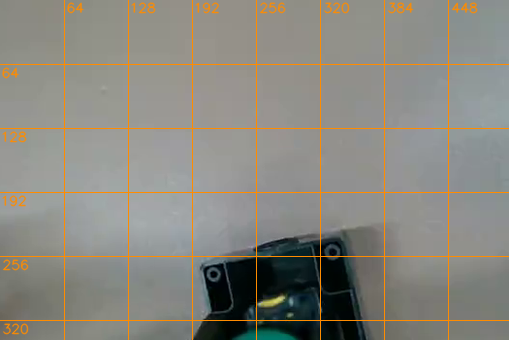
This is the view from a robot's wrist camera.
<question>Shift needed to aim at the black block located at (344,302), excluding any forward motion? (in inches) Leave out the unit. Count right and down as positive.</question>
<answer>(+1.2, -0.2)</answer>
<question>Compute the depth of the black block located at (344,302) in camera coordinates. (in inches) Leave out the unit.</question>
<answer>6.6</answer>
